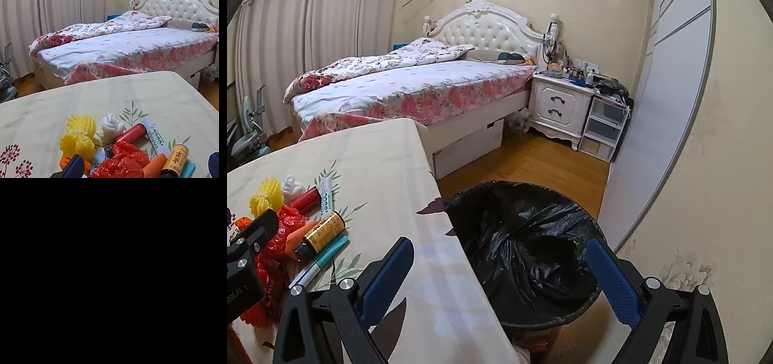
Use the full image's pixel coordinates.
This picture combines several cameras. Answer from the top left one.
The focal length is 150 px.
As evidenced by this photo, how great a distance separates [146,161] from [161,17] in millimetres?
2277

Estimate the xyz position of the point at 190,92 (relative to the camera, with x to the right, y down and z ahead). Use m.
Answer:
(0.194, 0.004, 0.333)

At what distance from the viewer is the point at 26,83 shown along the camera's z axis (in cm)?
248.6

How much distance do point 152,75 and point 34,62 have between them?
1.92 meters

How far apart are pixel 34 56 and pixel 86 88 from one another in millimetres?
1436

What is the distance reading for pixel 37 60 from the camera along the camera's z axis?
5.095 feet

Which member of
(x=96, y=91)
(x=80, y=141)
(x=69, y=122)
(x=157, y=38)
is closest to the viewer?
(x=80, y=141)

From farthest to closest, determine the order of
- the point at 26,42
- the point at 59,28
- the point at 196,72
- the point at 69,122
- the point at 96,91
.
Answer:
the point at 59,28 → the point at 26,42 → the point at 196,72 → the point at 96,91 → the point at 69,122

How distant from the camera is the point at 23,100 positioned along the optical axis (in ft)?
1.44

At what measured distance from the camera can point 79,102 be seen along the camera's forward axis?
1.211ft

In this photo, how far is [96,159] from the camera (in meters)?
0.21

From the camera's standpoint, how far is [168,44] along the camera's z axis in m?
0.98

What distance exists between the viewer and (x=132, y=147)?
184mm

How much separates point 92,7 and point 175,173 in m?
3.37

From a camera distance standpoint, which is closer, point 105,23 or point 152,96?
point 152,96

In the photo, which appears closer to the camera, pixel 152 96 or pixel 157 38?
pixel 152 96

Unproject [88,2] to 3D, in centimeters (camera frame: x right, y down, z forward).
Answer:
(-53.3, -178.4, 283.3)

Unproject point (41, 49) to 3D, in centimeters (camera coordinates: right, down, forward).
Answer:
(-67.8, -39.6, 136.7)

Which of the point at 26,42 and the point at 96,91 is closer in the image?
the point at 96,91

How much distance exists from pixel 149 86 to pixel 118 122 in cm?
18.3

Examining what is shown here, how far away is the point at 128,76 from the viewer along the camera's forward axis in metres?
0.46

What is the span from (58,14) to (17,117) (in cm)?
278.1

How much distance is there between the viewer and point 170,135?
9.06 inches
